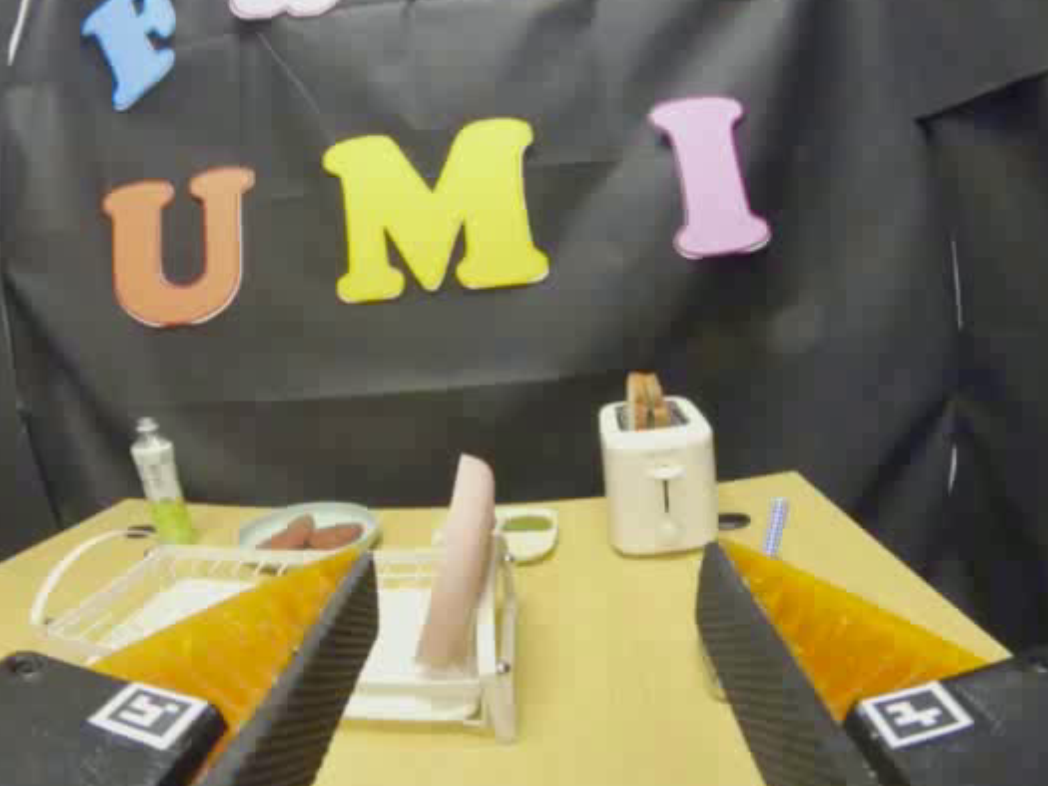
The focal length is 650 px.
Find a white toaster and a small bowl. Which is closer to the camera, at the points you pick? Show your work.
White toaster: pixel (657, 473), depth ≈ 68.9 cm
Small bowl: pixel (527, 535), depth ≈ 75.8 cm
Depths: 68.9 < 75.8
Answer: white toaster
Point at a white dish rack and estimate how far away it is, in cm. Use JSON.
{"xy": [442, 683], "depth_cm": 36.0}
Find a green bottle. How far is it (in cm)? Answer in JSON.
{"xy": [160, 479], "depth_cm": 72.9}
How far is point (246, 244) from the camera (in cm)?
101.1
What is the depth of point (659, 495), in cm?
69.1
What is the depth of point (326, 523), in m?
0.840
